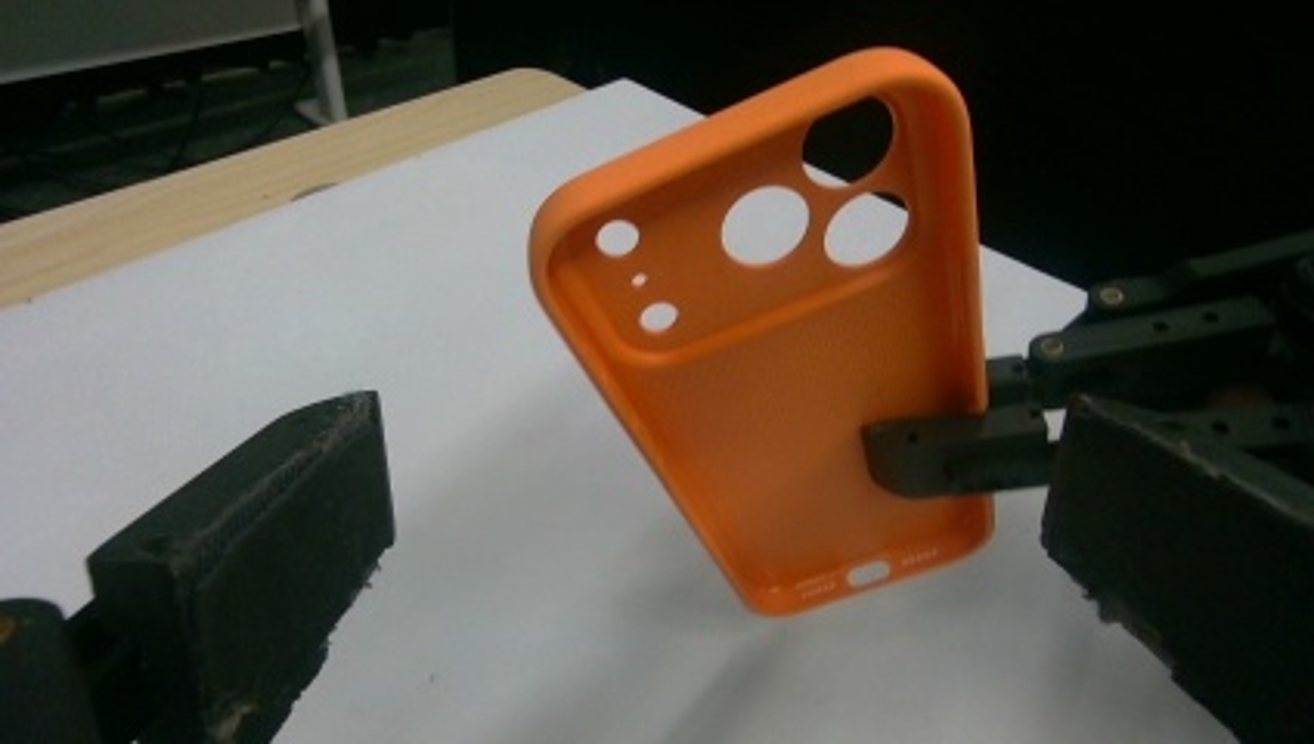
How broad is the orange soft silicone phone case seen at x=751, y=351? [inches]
3.0 inches.
